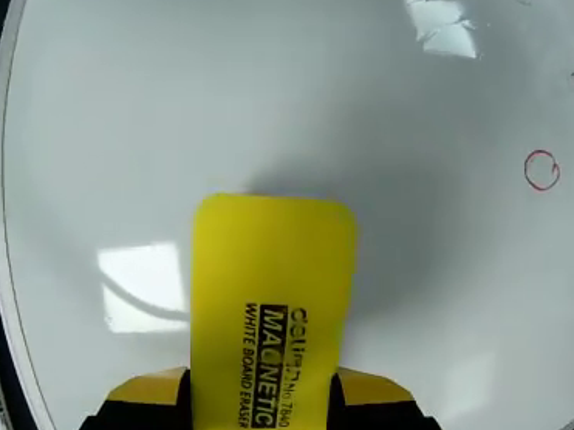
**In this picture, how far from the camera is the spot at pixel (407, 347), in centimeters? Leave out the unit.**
16.3

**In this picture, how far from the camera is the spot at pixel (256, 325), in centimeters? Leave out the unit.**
8.5

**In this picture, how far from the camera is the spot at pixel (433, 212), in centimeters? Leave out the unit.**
16.4

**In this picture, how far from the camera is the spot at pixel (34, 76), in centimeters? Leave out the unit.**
13.9

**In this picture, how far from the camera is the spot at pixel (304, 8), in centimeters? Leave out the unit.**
15.6

